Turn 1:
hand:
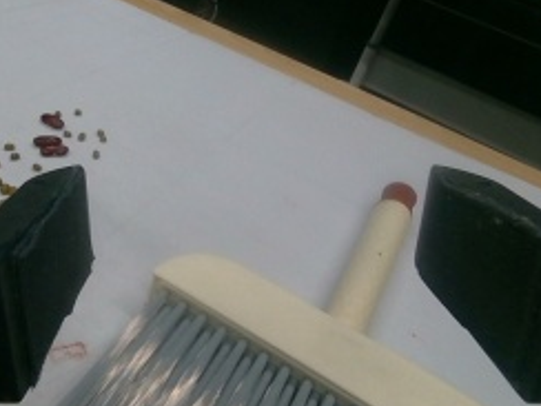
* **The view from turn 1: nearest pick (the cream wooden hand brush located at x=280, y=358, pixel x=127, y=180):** the cream wooden hand brush located at x=280, y=358
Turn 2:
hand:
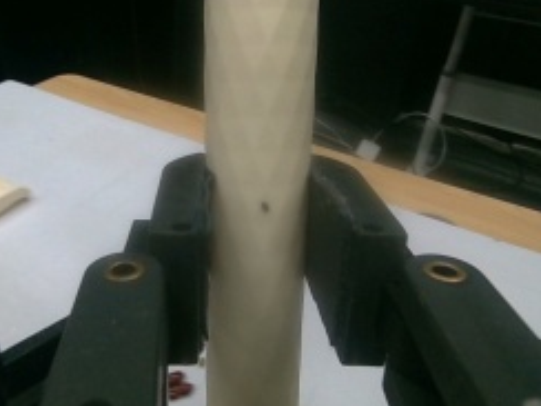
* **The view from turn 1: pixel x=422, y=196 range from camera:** 36.6 centimetres
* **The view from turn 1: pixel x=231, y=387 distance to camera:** 19.1 centimetres
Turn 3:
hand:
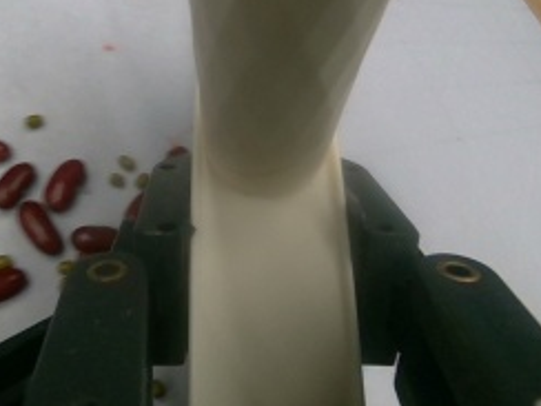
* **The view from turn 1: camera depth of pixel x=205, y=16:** 191.7 centimetres
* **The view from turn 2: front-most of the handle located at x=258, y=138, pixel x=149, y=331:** pixel x=149, y=331
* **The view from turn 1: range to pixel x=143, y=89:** 35.9 centimetres
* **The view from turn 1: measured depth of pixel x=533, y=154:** 164.9 centimetres
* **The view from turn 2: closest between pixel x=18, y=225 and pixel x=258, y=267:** pixel x=258, y=267
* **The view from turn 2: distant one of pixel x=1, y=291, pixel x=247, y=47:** pixel x=1, y=291
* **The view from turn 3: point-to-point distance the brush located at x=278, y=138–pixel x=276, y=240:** 1.8 centimetres
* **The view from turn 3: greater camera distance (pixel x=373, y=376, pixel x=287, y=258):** pixel x=373, y=376
